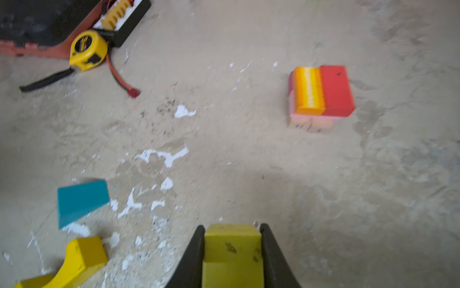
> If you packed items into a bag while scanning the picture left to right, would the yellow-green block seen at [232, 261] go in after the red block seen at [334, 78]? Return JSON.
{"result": "no"}
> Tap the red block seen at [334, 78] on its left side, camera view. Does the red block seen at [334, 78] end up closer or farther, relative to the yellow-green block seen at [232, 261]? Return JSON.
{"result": "farther"}
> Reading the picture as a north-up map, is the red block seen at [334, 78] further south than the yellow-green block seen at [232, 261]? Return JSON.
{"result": "no"}
